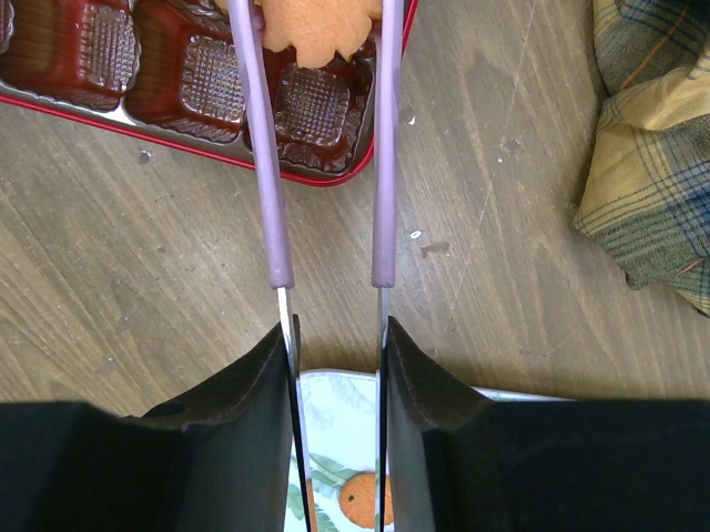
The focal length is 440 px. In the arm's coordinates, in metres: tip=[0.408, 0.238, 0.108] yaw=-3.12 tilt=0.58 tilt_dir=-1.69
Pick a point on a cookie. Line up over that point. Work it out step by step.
Cookie: at (358, 490)
Spot straight below the gripper: (330, 256)
Gap right in the picture ≈ 0.014 m
Gap up in the picture ≈ -0.153 m
Picture right, in the arm's axes = (cos(yaw), sin(yaw)) = (cos(-3.12), sin(-3.12)) = (-1.000, -0.022)
Picture up, in the arm's axes = (-sin(yaw), cos(yaw)) = (0.022, -1.000)
Move = gap right × picture right + gap up × picture up = 0.014 × (-1.000, -0.022) + (-0.153) × (0.022, -1.000) = (-0.017, 0.153) m
Target = tip + move = (0.408, 0.238) + (-0.017, 0.153) = (0.391, 0.391) m
Distance to move = √((-0.017)² + 0.153²) = 0.154 m
Lined up to begin with (within 0.02 m)? 0.154 ≥ 0.02, so no
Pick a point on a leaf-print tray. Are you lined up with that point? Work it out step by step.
Leaf-print tray: at (338, 398)
Spot straight below the gripper: (330, 256)
Gap right in the picture ≈ 0.003 m
Gap up in the picture ≈ -0.083 m
Picture right, in the arm's axes = (cos(yaw), sin(yaw)) = (cos(-3.12), sin(-3.12)) = (-1.000, -0.022)
Picture up, in the arm's axes = (-sin(yaw), cos(yaw)) = (0.022, -1.000)
Move = gap right × picture right + gap up × picture up = 0.003 × (-1.000, -0.022) + (-0.083) × (0.022, -1.000) = (-0.005, 0.083) m
Target = tip + move = (0.408, 0.238) + (-0.005, 0.083) = (0.403, 0.321) m
Distance to move = √((-0.005)² + 0.083²) = 0.083 m
Lined up (within 0.02 m)? 0.083 ≥ 0.02, so no
